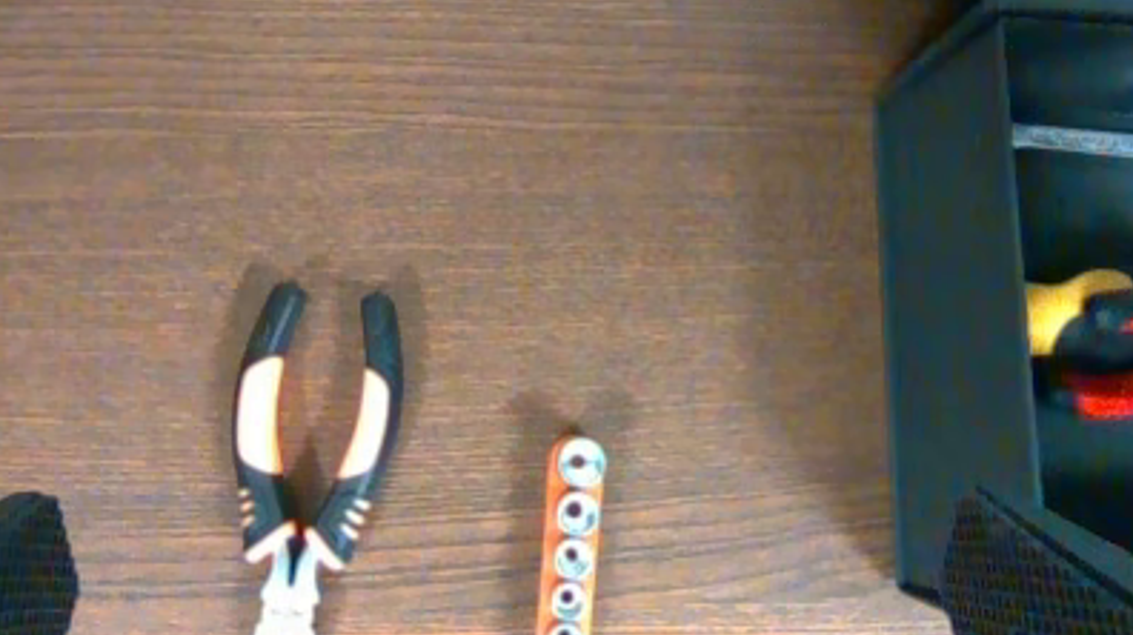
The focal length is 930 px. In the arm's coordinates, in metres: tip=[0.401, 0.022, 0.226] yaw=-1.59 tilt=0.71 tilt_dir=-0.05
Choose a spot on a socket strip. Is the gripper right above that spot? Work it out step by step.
Socket strip: pixel (579, 461)
Where the gripper would land: (492, 474)
Gap right in the picture ≈ 0.029 m
Gap up in the picture ≈ 0.005 m
Picture right, in the arm's axes = (cos(yaw), sin(yaw)) = (cos(-1.59), sin(-1.59)) = (-0.019, -1.000)
Picture up, in the arm's axes = (-sin(yaw), cos(yaw)) = (1.000, -0.019)
Move = gap right × picture right + gap up × picture up = 0.029 × (-0.019, -1.000) + 0.005 × (1.000, -0.019) = (0.004, -0.029) m
Target = tip + move = (0.401, 0.022) + (0.004, -0.029) = (0.405, -0.007) m
Length of the move = √(0.004² + (-0.029)²) = 0.029 m
Lined up (within 0.02 m)? 0.029 ≥ 0.02, so no
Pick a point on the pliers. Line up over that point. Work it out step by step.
Pliers: pixel (304, 547)
Where the gripper would land: (492, 474)
Gap right in the picture ≈ -0.062 m
Gap up in the picture ≈ -0.023 m
Picture right, in the arm's axes = (cos(yaw), sin(yaw)) = (cos(-1.59), sin(-1.59)) = (-0.019, -1.000)
Picture up, in the arm's axes = (-sin(yaw), cos(yaw)) = (1.000, -0.019)
Move = gap right × picture right + gap up × picture up = -0.062 × (-0.019, -1.000) + (-0.023) × (1.000, -0.019) = (-0.022, 0.062) m
Target = tip + move = (0.401, 0.022) + (-0.022, 0.062) = (0.379, 0.084) m
Length of the move = √((-0.022)² + 0.062²) = 0.066 m
Already lined up (within 0.02 m)? 0.066 ≥ 0.02, so no
